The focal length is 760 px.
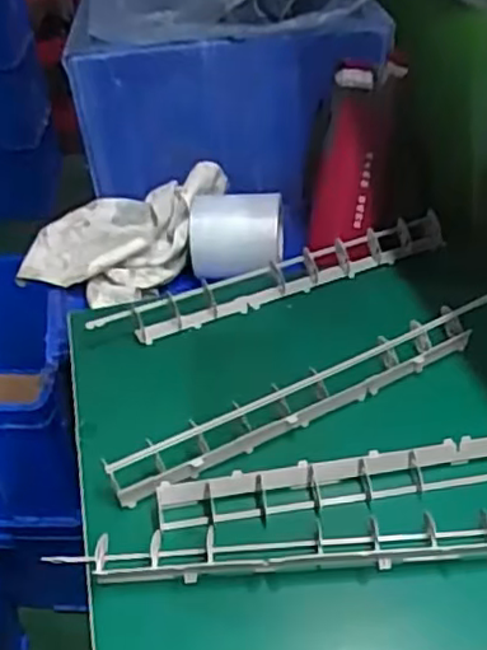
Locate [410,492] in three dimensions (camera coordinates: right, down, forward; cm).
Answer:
(15.2, 15.2, 67.1)

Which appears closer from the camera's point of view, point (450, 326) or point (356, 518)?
point (356, 518)

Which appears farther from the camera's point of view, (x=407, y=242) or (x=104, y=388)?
(x=407, y=242)

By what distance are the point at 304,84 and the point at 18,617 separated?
1253 mm

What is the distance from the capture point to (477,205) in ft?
3.731

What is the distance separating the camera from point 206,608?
60.2 centimetres

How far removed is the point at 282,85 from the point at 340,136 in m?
0.197

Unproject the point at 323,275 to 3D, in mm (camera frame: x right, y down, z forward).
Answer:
(104, -59, 1003)

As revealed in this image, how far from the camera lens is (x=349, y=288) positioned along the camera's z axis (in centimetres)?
99.3

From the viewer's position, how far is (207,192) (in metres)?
1.193

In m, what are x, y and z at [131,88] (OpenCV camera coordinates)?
(-0.189, -0.393, 1.414)

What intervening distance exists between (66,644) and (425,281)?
3.861ft

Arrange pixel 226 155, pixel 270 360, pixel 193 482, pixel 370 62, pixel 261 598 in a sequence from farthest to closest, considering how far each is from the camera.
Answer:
pixel 226 155
pixel 370 62
pixel 270 360
pixel 193 482
pixel 261 598

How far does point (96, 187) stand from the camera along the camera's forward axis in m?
1.597

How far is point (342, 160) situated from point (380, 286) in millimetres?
273

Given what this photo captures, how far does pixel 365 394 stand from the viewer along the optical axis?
0.792 meters

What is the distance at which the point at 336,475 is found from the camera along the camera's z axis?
0.689 meters

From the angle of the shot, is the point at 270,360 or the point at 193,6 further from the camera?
the point at 193,6

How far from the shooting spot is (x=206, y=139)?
1.452 m

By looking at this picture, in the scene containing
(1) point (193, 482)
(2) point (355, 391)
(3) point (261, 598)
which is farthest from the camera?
(2) point (355, 391)

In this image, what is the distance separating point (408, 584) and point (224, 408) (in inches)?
10.07

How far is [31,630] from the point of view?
1.639 meters

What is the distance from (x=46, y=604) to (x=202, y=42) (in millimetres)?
1184
